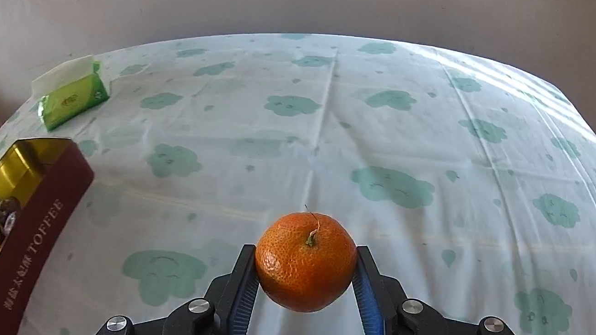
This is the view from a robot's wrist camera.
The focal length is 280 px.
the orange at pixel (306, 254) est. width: 4 centimetres.
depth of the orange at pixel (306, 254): 10 centimetres.
